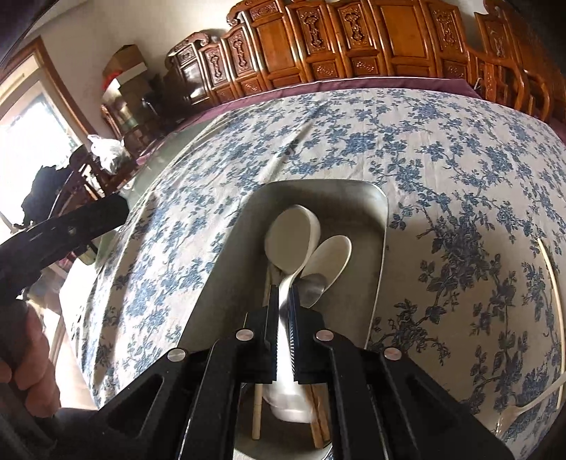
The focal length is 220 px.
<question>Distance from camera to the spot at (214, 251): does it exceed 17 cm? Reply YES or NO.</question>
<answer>YES</answer>
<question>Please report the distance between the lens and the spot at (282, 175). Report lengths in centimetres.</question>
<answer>About 29.9 cm.</answer>
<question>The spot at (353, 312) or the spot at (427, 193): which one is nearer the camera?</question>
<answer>The spot at (353, 312) is nearer the lens.</answer>
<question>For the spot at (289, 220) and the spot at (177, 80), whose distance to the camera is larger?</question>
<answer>It's the spot at (177, 80).</answer>
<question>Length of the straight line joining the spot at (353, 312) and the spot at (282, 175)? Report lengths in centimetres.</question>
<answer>About 21.0 cm apart.</answer>
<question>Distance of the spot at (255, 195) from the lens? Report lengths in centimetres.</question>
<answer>20.0 cm, roughly.</answer>
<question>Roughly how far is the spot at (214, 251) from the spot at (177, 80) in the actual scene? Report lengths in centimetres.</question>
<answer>Approximately 180.3 cm.</answer>
